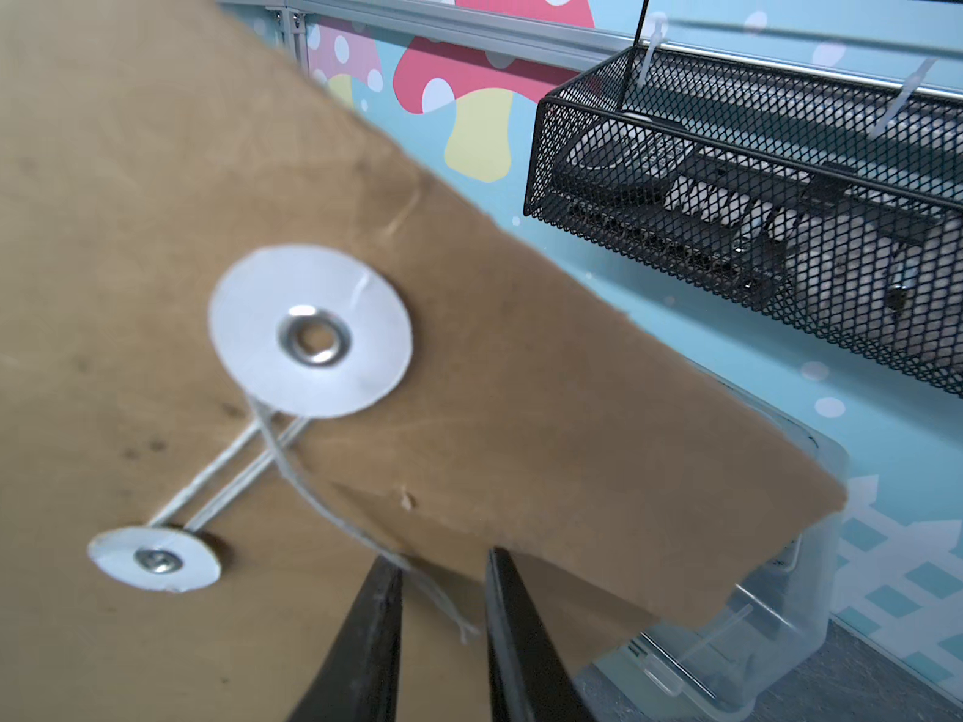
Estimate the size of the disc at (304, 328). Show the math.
Physical size ≈ 2.9 cm
Edge pixels: (217, 285), (402, 377)
Apparent size = √((402 − 217)² + (377 − 285)²) = 207 px
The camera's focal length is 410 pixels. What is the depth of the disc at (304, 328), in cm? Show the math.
Depth = focal length × physical size ÷ apparent size = 410 × 2.9 ÷ 207 = 5.7 cm
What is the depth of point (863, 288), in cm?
21.8
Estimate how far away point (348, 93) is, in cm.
63.1
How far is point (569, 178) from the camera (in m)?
0.293
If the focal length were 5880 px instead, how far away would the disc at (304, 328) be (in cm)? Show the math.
Depth = focal length × physical size ÷ apparent size = 5880 × 2.9 ÷ 207 = 82.4 cm
